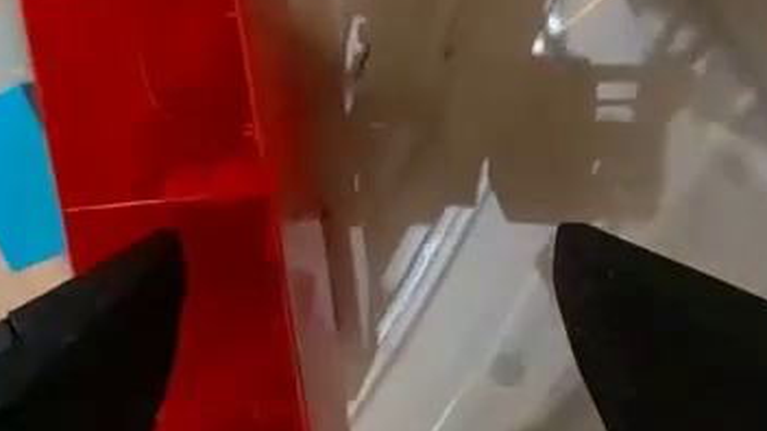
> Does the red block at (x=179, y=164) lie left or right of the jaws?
left
